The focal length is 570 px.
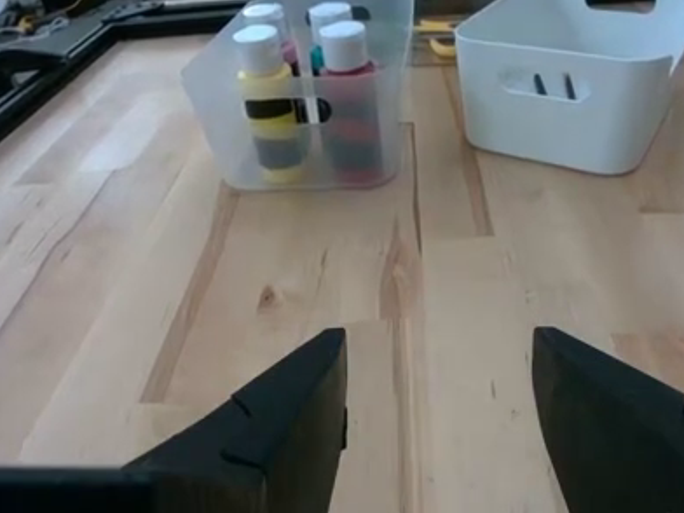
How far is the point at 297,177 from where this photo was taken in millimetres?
388

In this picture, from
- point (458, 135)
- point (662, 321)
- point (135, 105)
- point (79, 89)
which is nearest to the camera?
point (662, 321)

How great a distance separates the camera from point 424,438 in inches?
9.03

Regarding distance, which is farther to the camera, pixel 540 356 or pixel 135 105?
pixel 135 105

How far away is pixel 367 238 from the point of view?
0.339m

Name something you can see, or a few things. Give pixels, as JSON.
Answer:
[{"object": "small clear tub", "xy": [299, 88]}]

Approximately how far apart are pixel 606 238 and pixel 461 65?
14.8 centimetres

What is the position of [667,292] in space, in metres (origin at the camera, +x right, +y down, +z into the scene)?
(0.164, 0.018, 0.271)

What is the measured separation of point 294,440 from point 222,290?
25.8 centimetres

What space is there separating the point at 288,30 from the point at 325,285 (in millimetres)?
188

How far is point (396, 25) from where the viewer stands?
1.557 feet

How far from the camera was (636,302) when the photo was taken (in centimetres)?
26.9

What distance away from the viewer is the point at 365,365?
0.263 metres

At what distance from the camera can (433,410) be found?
0.785ft

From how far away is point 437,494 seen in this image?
0.210m

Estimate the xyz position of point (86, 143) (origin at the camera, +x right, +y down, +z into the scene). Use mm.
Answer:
(-214, -95, 494)

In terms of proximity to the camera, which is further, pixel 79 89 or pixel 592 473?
pixel 79 89

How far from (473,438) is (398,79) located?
21.9cm
